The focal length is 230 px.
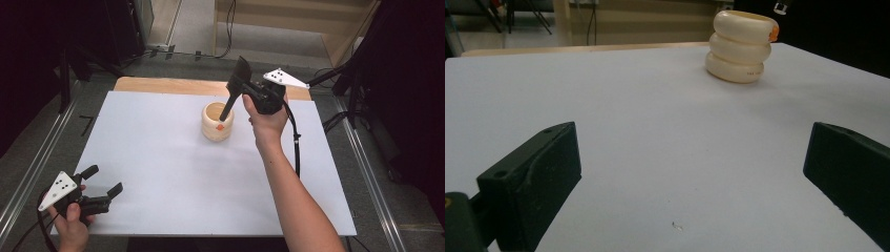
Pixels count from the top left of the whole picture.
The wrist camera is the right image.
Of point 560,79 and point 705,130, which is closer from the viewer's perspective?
point 705,130

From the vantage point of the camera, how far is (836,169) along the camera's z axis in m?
0.079

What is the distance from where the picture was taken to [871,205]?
6.8cm

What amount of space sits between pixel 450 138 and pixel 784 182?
0.292 m

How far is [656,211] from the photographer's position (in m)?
0.162

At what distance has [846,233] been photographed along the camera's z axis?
16.7 cm

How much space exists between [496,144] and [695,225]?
0.178 metres

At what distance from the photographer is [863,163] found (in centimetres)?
7.1

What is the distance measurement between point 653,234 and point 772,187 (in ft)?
0.370

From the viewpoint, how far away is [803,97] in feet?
1.214

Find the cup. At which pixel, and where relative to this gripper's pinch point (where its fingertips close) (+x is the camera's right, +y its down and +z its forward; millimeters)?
(740, 49), offset (102, -119, 238)

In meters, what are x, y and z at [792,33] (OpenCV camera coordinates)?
(0.464, -0.348, 0.845)

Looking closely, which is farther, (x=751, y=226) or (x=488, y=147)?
(x=488, y=147)

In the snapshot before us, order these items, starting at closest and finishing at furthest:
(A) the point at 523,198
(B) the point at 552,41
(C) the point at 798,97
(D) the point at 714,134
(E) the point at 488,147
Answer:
(A) the point at 523,198
(E) the point at 488,147
(D) the point at 714,134
(C) the point at 798,97
(B) the point at 552,41

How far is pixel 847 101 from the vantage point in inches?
15.09

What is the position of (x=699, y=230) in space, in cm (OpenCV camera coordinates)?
(2.2, 7.1, 15.4)

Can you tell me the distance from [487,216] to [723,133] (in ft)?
0.741

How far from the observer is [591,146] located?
20.8cm
